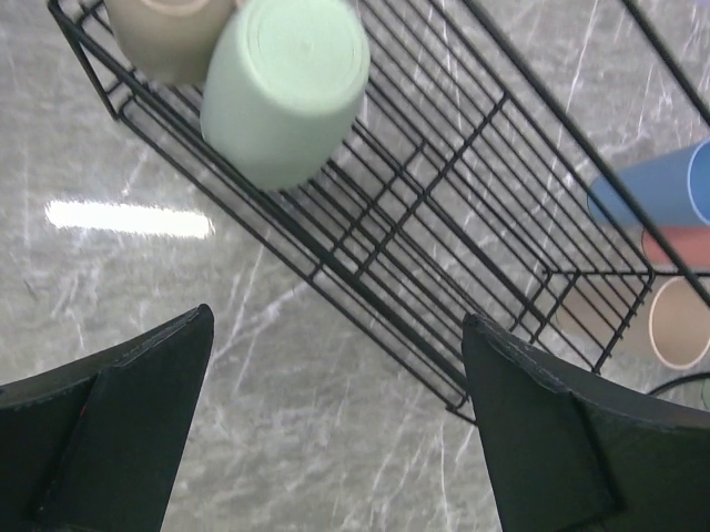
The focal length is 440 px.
Q1. When adding a border on one side to centre the beige cup at <669, 327>, which side gets the border, left or right?
A1. Right.

Q2. If a function returns true when its first argument is farther from the camera, does `check(the pale-green cup at <290, 65>, the beige cup at <669, 327>)` return true?
A2. No.

Q3. To move the beige cup at <669, 327> closer to the middle of the picture, which way would it have to go, right or left?
A3. Left.

Q4. If I tell someone to run a cable straight from the camera to one object, which needs more cable, the pale-green cup at <290, 65> or the beige cup at <669, 327>?
A4. The beige cup.

